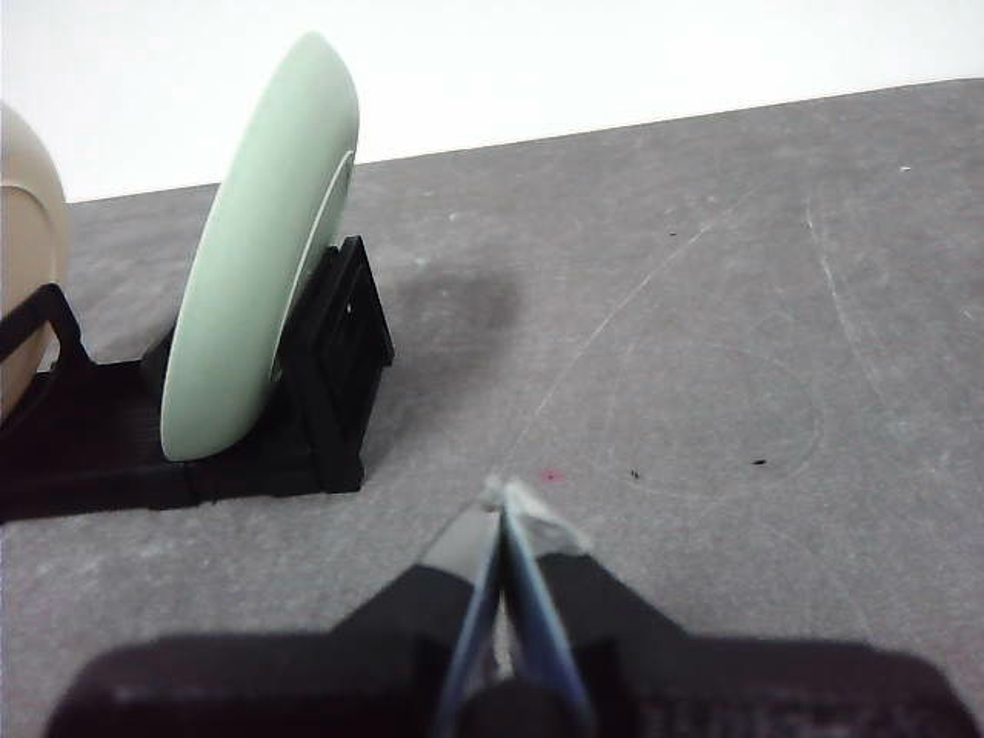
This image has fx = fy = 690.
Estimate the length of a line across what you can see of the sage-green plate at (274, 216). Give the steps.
Actual size ≈ 17.5 cm
Edges: (173, 458), (340, 62)
Apparent size = √((340 - 173)² + (458 - 62)²) = 430 px
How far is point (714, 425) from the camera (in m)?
0.32
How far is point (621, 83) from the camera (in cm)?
70.2
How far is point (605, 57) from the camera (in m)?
0.69
